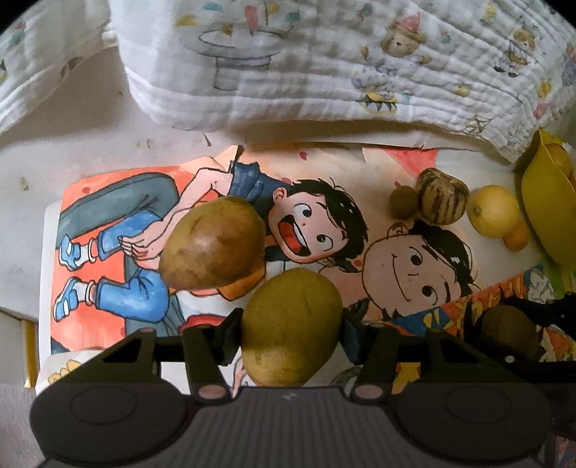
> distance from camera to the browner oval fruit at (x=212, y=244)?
Depth: 13.9 cm.
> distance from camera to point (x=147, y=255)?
Depth: 17.1 cm.
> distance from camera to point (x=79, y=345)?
Depth: 13.1 cm.
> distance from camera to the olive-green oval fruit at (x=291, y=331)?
Depth: 11.4 cm.
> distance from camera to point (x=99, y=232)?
Depth: 16.9 cm.
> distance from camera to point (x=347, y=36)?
Depth: 10.1 cm.
